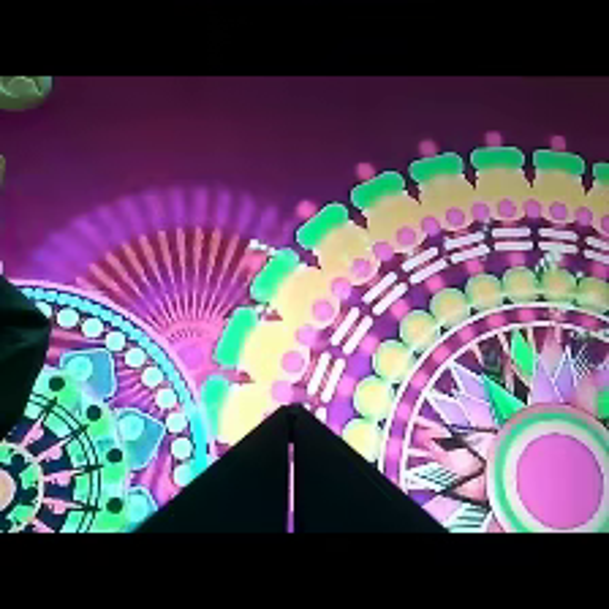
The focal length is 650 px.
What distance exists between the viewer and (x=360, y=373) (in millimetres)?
544

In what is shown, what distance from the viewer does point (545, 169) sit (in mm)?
600

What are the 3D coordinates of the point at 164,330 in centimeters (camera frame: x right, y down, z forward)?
(-9.9, 1.2, 53.9)

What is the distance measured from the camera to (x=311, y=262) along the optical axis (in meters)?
0.561

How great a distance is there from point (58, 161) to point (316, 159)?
0.741 feet

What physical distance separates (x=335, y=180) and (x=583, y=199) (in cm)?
22.8

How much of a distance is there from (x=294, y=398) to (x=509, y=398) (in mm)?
181

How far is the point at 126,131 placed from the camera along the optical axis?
577 millimetres

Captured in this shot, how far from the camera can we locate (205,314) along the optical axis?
0.544 metres

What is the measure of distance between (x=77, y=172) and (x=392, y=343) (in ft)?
1.013

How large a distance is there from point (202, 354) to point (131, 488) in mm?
118

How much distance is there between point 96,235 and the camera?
55.4 centimetres

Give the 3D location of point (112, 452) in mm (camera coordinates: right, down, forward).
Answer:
(-135, 108, 514)

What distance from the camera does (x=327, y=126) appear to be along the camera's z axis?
593 mm

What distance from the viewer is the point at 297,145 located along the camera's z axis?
0.586 m

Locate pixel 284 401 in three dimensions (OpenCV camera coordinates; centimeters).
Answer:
(0.0, 7.0, 53.3)

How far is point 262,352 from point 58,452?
17.9 cm

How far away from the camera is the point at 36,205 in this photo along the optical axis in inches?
21.89
